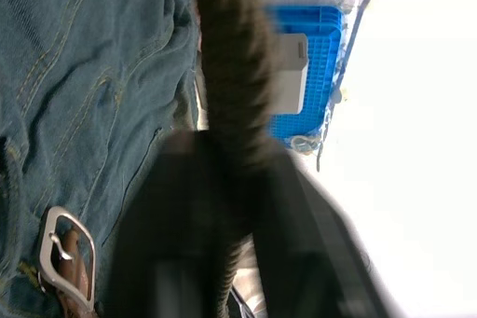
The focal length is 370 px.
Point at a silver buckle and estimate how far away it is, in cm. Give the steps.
Pixel: (48, 236)
Endpoints: (66, 211), (66, 294)
Size in pixels = 294 - 211 = 83 px
Actual size ≈ 3.8 cm
Depth = focal length · actual size / size in pixels = 370 · 3.8 / 83 = 16.9 cm
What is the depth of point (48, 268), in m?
0.158
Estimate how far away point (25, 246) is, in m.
0.154
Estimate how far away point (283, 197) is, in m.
0.066
